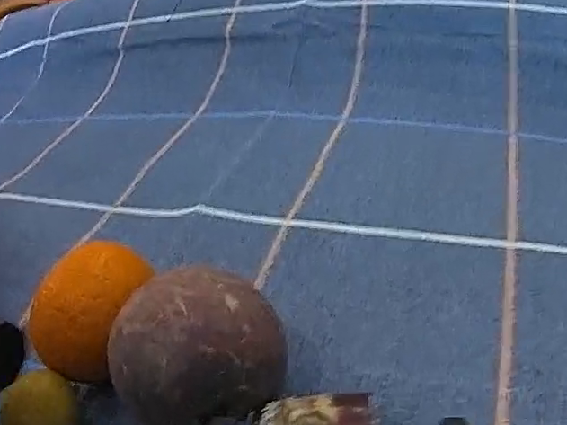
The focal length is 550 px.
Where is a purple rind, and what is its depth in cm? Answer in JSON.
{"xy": [197, 348], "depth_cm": 12.4}
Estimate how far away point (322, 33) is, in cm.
30.7
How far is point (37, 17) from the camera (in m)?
0.386
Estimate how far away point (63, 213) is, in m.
0.244
